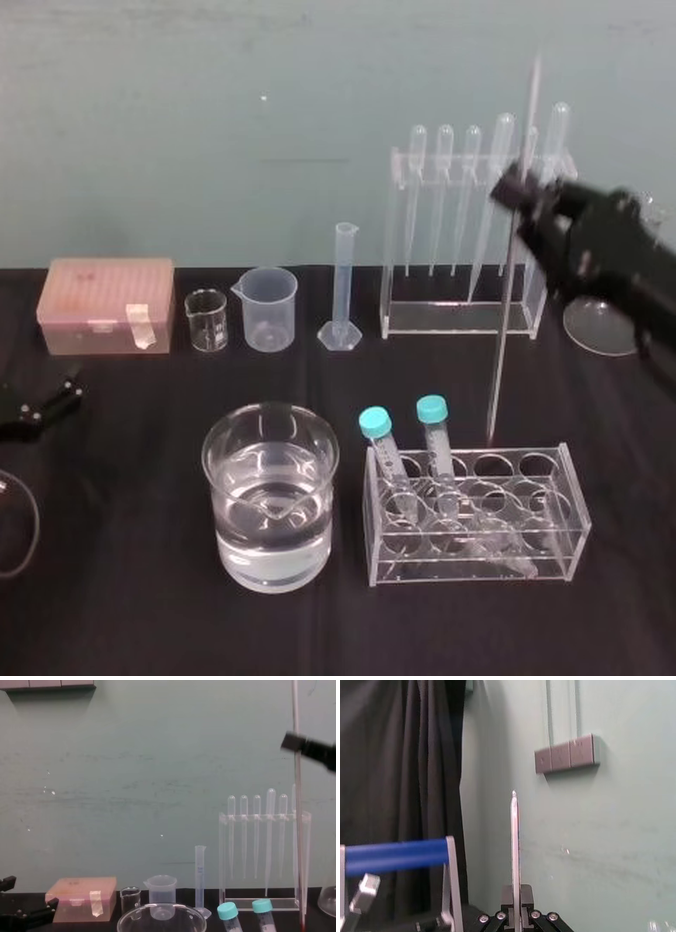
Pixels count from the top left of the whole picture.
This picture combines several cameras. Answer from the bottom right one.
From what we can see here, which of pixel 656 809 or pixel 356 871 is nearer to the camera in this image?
pixel 356 871

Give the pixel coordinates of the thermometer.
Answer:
(514,849)

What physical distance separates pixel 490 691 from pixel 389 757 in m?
0.615

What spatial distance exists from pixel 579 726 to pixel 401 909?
107.6 centimetres

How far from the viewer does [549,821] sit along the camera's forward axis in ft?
3.189

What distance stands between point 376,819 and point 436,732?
54.6 centimetres

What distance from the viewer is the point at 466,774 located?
5.033 feet

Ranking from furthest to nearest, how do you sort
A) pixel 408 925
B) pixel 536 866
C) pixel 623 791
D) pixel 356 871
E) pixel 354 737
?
pixel 354 737, pixel 536 866, pixel 408 925, pixel 623 791, pixel 356 871

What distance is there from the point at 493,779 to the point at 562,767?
1.676 feet

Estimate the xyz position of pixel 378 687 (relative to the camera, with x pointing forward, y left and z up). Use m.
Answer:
(1.241, 0.658, 0.602)

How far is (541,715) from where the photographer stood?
0.979 metres

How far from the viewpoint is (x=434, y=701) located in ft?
3.535

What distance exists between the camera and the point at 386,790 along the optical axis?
4.075ft

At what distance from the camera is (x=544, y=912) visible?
3.330 ft

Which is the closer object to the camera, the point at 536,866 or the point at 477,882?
the point at 536,866

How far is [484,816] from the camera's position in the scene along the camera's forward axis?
1378mm

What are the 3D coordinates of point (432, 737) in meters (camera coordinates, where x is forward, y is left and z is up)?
(1.066, 0.323, 0.294)

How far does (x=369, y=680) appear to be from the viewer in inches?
48.44
